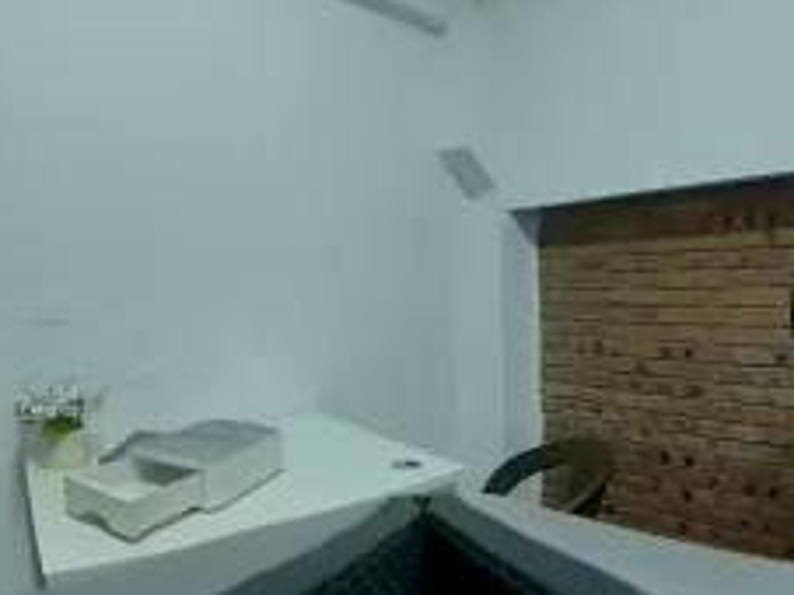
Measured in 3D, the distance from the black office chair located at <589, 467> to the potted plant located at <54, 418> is one thousand three hundred ninety-five millimetres.
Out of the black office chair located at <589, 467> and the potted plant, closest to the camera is the potted plant.
